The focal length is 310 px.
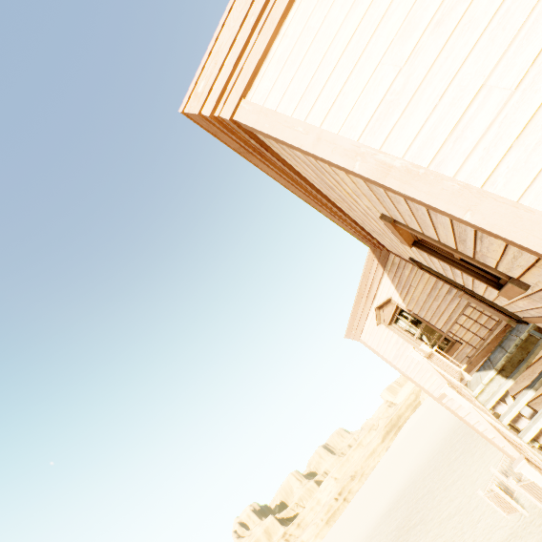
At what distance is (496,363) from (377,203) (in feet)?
14.0

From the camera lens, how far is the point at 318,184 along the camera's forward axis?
3.81 metres

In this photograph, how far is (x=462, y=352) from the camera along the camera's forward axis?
789cm

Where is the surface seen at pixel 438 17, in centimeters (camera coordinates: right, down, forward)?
(101, -153, 188)

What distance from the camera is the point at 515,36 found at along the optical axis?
1.65 meters

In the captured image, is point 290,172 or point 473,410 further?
point 473,410

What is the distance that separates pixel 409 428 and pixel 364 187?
3633 inches

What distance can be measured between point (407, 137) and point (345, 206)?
247 centimetres

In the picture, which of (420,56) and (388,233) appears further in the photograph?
(388,233)

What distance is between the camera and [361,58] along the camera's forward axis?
6.95 ft

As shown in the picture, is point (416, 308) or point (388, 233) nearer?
point (388, 233)

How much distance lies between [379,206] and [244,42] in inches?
72.4

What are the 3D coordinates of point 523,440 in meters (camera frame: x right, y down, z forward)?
(3.43, 2.30, 4.16)

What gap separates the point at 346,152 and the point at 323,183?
143 centimetres

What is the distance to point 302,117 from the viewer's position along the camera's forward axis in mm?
2316

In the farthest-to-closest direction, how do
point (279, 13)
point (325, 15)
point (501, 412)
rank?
point (501, 412), point (279, 13), point (325, 15)

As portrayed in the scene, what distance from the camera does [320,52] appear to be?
2310 millimetres

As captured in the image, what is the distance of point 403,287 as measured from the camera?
8273 mm

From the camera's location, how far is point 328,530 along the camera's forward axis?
257 ft

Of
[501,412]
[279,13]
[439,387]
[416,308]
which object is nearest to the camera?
[279,13]

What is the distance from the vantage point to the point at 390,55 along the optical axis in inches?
79.0

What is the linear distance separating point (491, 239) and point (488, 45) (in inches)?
41.9

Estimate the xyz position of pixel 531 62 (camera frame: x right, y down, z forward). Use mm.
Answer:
(1333, -1069, 1594)
